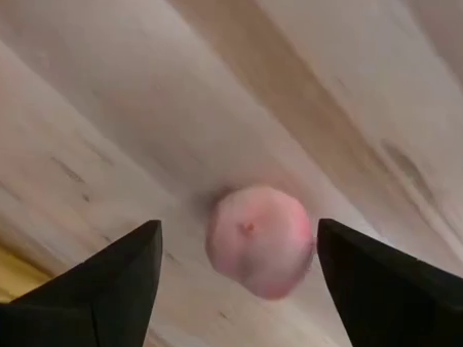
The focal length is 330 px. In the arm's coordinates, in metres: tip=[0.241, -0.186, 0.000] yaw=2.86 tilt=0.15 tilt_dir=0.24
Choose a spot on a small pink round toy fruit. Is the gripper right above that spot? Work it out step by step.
Small pink round toy fruit: at (260, 240)
Going straight down, the gripper lands at: (245, 233)
Gap right in the picture ≈ 0.005 m
Gap up in the picture ≈ 0.009 m (as if seen from straight overhead; perspective puts the point's pixel below the landing spot)
Picture right, in the arm's axes = (cos(yaw), sin(yaw)) = (cos(2.86), sin(2.86)) = (-0.961, 0.278)
Picture up, in the arm's axes = (-sin(yaw), cos(yaw)) = (-0.278, -0.961)
Move = gap right · picture right + gap up · picture up = 0.005 · (-0.961, 0.278) + 0.009 · (-0.278, -0.961) = (-0.007, -0.007) m
Target = tip + move = (0.241, -0.186) + (-0.007, -0.007) = (0.234, -0.193) m
Length of the move = √((-0.007)² + (-0.007)²) = 0.010 m
Lined up (within 0.02 m)? 0.010 < 0.02, so yes
